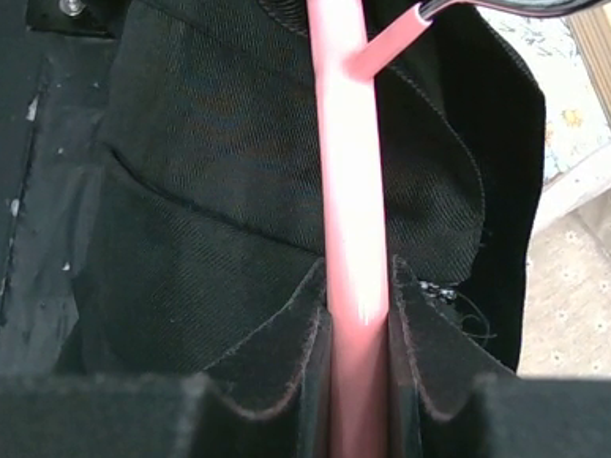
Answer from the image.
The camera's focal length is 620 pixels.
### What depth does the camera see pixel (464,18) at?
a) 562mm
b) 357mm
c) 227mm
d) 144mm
d)

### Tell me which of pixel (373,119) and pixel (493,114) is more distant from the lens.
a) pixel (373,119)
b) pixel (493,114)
b)

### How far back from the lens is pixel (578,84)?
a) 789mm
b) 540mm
b)

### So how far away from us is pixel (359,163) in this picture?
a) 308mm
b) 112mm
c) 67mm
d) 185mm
b)

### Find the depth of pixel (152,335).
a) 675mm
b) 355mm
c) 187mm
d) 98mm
c)

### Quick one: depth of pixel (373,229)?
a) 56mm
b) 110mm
b)

